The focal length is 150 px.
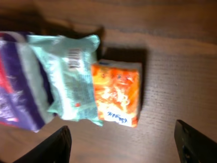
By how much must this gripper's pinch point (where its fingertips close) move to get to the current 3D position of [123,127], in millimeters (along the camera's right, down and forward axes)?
(16, 32, 116)

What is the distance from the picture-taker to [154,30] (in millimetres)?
137

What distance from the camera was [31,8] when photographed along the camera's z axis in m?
0.181

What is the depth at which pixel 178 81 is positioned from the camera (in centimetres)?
14.9

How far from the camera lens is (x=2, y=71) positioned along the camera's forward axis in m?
0.167

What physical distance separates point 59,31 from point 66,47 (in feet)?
0.114

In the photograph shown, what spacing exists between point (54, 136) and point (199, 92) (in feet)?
0.461

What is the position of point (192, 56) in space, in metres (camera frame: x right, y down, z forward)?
(0.080, -0.024, 0.134)

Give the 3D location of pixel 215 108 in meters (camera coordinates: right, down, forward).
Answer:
(0.113, 0.028, 0.146)

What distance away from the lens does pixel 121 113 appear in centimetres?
16.2

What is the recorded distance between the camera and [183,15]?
123 mm

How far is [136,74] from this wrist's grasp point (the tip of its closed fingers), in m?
0.061

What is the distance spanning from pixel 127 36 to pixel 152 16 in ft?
0.101

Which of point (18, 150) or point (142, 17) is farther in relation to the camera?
point (18, 150)

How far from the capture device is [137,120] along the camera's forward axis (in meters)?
0.161

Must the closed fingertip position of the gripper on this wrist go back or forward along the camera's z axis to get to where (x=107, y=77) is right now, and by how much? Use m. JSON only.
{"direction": "forward", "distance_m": 0.053}

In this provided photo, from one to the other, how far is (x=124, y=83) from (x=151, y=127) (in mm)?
87

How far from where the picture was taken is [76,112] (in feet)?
0.613

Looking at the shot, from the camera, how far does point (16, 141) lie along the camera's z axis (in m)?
0.365

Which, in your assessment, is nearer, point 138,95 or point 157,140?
point 138,95

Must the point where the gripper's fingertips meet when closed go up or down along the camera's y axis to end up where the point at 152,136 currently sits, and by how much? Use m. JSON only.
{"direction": "down", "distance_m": 0.040}

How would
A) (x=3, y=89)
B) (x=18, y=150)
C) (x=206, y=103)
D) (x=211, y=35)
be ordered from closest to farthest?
(x=211, y=35) < (x=206, y=103) < (x=3, y=89) < (x=18, y=150)

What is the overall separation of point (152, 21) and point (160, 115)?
10.9 cm

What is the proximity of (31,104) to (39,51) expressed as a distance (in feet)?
0.233

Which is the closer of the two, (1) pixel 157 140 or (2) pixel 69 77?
(2) pixel 69 77

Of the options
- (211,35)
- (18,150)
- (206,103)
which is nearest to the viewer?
(211,35)

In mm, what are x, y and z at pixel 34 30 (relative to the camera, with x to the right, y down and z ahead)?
(-95, -66, 195)
